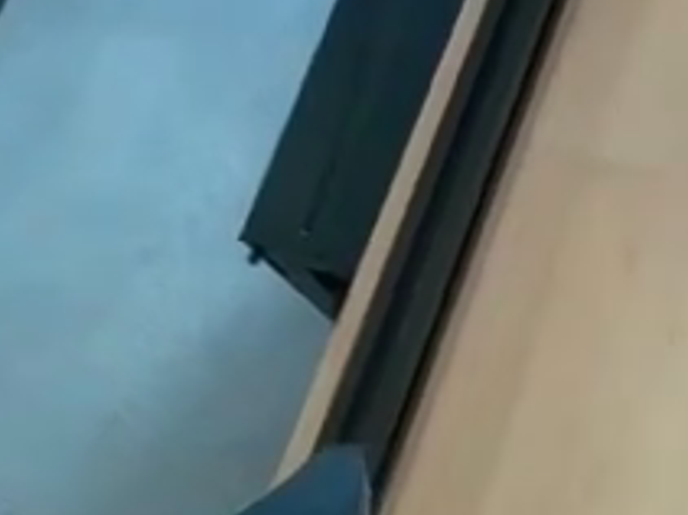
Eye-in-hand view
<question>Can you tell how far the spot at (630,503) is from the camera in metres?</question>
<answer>Roughly 0.30 metres</answer>
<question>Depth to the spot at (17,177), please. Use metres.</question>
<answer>Roughly 1.57 metres</answer>
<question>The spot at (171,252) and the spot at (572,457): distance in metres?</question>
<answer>Roughly 1.14 metres</answer>
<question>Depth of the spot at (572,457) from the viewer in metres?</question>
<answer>Roughly 0.31 metres</answer>
